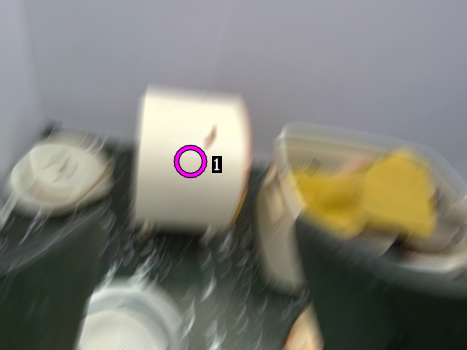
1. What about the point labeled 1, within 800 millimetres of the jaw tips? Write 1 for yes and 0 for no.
1
